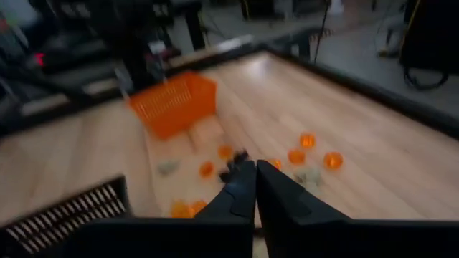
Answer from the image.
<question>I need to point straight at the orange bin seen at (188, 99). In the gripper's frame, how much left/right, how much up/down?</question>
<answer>Left: 0.089 metres and down: 0.041 metres.</answer>
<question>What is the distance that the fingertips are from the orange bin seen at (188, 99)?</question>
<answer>About 0.331 metres.</answer>
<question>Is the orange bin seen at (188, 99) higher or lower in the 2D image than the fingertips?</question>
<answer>Higher.</answer>
